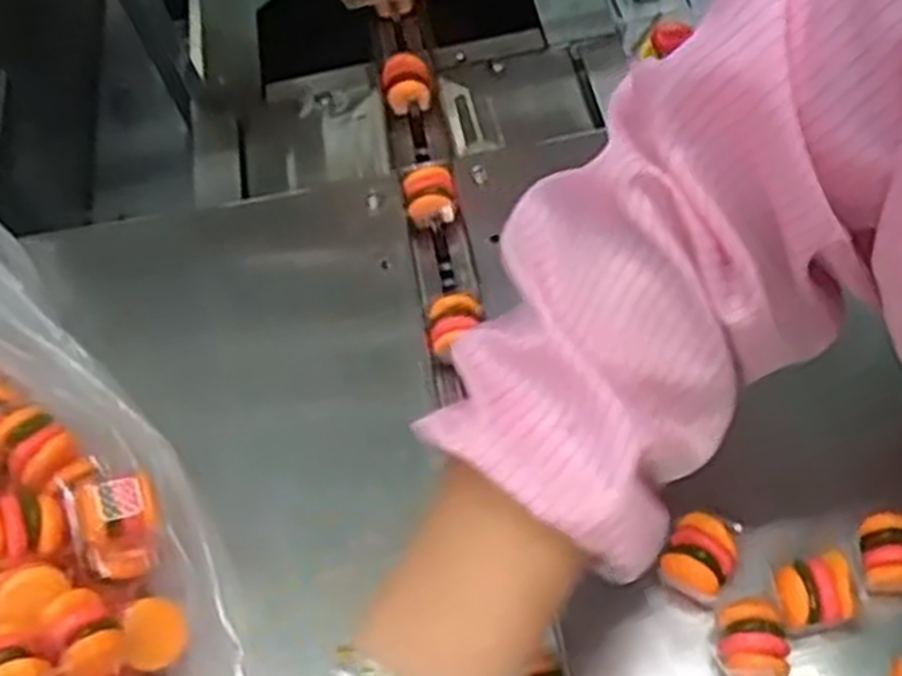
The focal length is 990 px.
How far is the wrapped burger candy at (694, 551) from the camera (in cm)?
44.6
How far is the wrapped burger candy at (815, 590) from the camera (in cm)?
43.7
